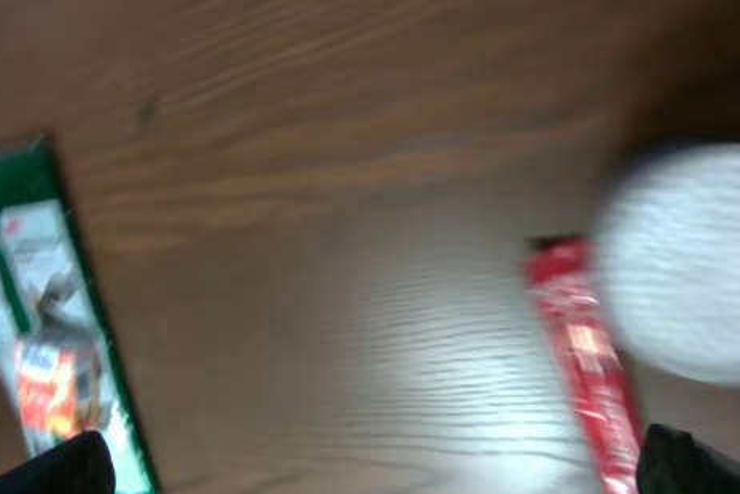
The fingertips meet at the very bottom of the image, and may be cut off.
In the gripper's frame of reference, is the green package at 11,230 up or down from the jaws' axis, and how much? Down by 4.9 cm.
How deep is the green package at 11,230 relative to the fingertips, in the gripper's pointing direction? Approx. 28.5 cm.
